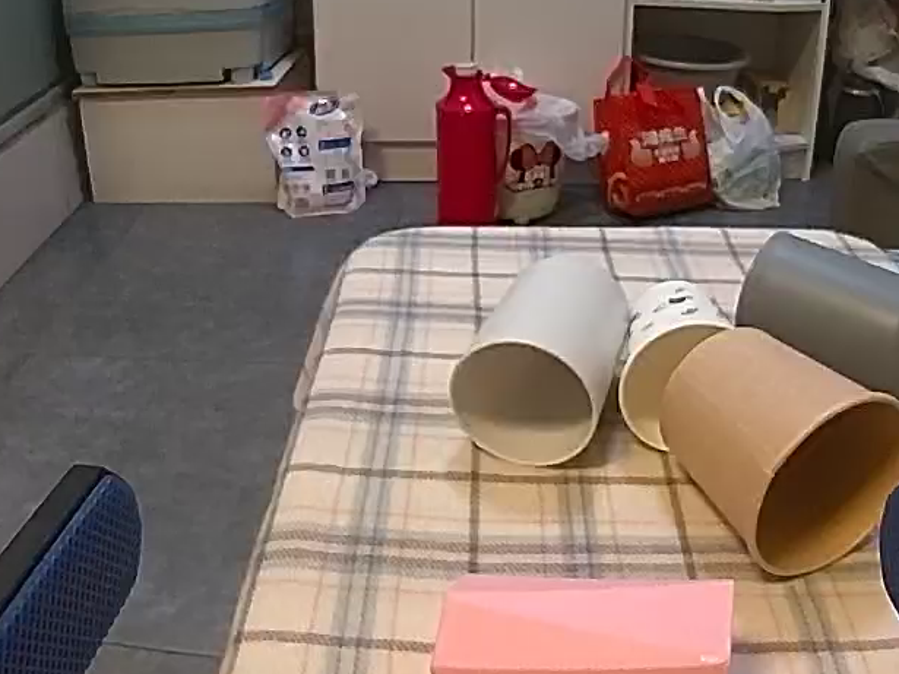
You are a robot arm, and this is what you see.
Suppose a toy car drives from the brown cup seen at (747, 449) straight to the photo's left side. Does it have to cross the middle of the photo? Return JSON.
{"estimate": "yes"}
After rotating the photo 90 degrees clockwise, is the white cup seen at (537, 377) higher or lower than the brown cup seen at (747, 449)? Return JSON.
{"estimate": "higher"}
